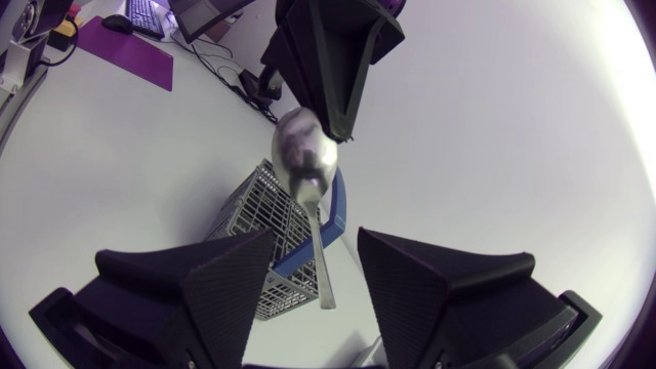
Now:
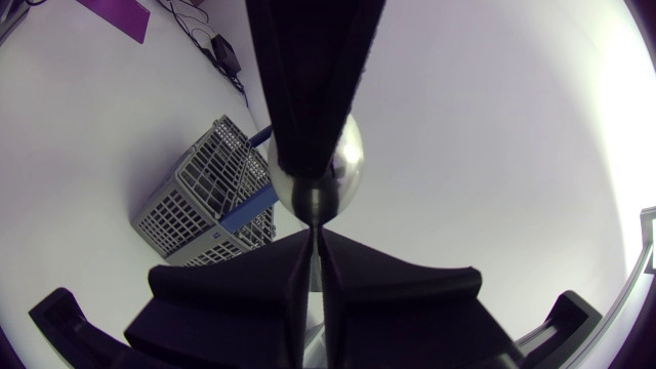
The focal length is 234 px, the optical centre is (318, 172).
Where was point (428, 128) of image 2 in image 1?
[464, 140]
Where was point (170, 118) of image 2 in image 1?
[210, 162]
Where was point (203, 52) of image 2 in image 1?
[232, 90]
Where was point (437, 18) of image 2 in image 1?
[454, 24]
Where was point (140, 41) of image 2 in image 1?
[169, 88]
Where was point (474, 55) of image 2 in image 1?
[496, 57]
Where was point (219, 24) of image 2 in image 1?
[242, 57]
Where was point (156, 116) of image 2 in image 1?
[196, 162]
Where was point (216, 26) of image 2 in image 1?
[240, 60]
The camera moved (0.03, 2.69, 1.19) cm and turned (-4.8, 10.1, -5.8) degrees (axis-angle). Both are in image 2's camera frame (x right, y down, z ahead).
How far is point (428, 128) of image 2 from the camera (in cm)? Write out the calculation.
Match in image 1: (464, 140)
Lens distortion: too large to triangulate
Estimated depth ≈ 67.8 cm
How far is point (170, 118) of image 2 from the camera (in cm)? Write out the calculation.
Match in image 1: (210, 162)
Lens distortion: too large to triangulate
Estimated depth ≈ 40.1 cm
